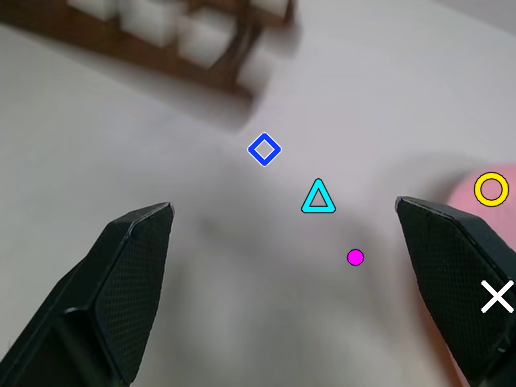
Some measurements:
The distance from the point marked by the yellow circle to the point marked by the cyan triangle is 4.3 in.
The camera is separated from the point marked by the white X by 2.4 in.
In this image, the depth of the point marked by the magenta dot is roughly 5.7 in.
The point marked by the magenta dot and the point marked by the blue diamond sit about 3.0 in from each other.
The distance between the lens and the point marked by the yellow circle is 7.3 in.
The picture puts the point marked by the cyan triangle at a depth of 6.6 in.
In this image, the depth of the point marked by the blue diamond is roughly 7.1 in.
